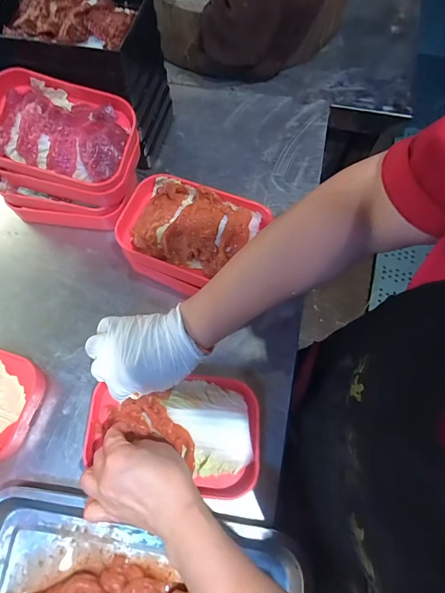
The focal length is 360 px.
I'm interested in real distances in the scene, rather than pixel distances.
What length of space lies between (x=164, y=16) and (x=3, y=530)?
29.53 inches

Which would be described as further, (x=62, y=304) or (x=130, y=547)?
(x=62, y=304)

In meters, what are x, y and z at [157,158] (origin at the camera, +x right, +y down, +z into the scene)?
(-0.107, -0.224, 0.571)

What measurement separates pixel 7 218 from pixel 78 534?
17.34 inches

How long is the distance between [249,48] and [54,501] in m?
0.699

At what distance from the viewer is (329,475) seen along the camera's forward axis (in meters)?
0.319

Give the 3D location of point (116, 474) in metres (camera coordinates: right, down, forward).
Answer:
(-0.096, 0.158, 0.321)

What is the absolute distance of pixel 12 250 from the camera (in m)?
0.508

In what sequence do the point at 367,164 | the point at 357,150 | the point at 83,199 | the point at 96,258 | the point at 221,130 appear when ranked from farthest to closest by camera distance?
the point at 357,150, the point at 221,130, the point at 96,258, the point at 83,199, the point at 367,164

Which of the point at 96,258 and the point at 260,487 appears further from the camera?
the point at 96,258

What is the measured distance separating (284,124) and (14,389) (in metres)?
0.560

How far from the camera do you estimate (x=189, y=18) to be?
561mm

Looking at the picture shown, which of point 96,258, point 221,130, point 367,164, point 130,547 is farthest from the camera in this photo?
point 221,130

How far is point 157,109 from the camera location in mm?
532

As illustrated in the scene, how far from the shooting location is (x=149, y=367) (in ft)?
1.166

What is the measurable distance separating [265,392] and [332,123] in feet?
1.601

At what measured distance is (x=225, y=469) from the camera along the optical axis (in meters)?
0.403

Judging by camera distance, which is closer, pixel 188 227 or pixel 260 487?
pixel 260 487

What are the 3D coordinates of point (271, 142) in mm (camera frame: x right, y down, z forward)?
(76, -249, 586)

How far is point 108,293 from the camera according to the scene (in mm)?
493

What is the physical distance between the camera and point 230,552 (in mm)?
288

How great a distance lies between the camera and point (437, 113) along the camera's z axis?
1661 millimetres

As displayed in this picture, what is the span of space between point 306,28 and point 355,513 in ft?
2.228
